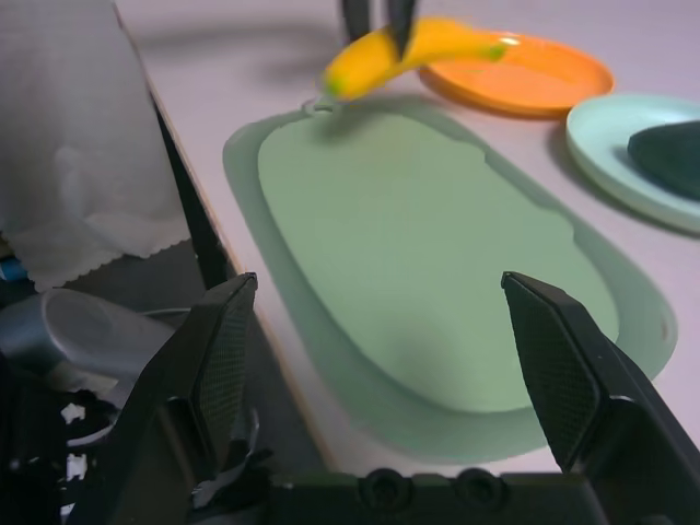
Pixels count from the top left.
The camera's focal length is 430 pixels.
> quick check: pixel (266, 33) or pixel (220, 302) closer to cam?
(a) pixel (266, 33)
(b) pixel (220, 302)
b
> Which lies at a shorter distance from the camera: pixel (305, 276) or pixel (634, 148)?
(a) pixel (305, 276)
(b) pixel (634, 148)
a
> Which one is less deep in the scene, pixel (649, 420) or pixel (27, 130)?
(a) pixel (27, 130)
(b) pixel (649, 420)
b
